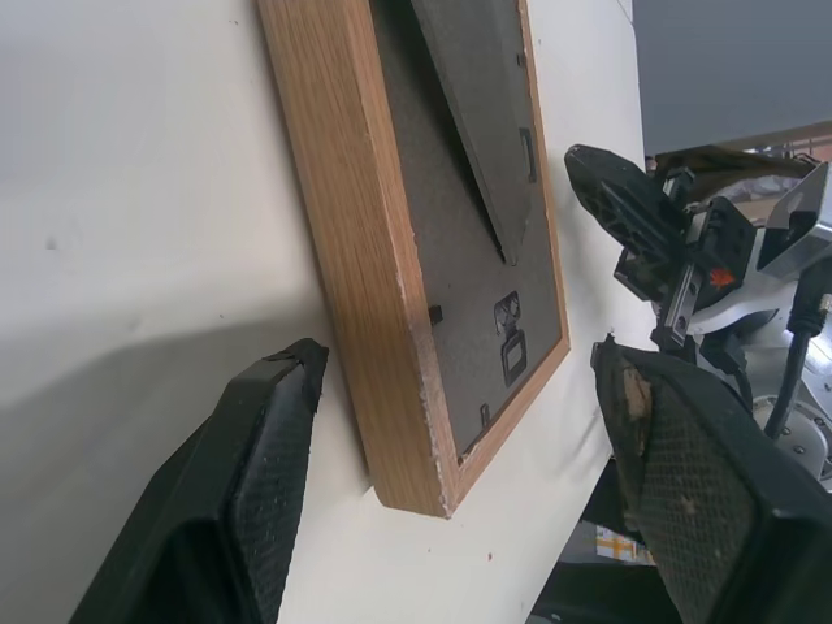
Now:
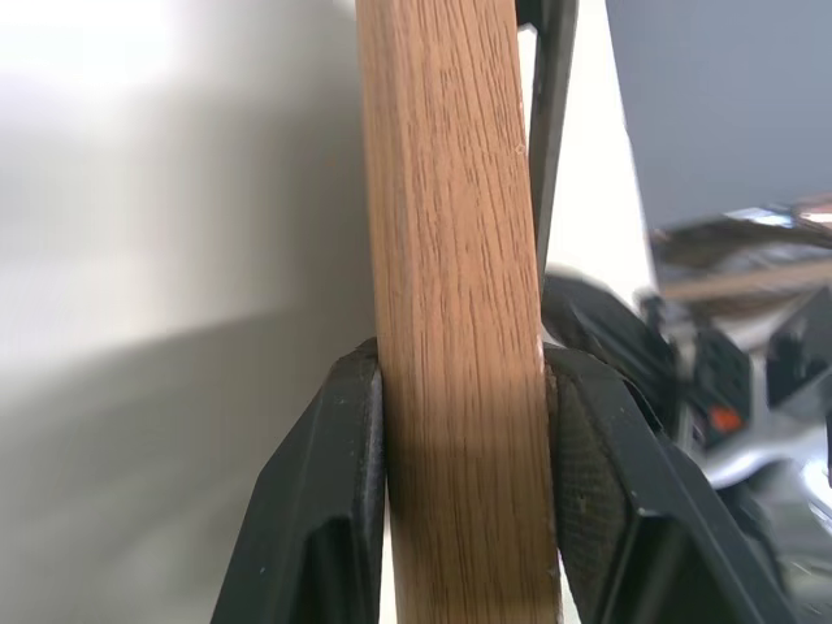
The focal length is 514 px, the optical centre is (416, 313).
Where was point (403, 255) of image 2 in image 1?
moved
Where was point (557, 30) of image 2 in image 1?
out of view
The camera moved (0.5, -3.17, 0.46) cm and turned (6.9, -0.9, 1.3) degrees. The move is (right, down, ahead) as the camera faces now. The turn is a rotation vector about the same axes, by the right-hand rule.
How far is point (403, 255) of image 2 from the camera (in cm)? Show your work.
Match in image 1: it moved, so can't triangulate
Estimated depth: about 7.8 cm
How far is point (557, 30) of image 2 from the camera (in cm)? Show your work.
Match in image 1: out of view, so can't triangulate
Estimated depth: about 12.6 cm
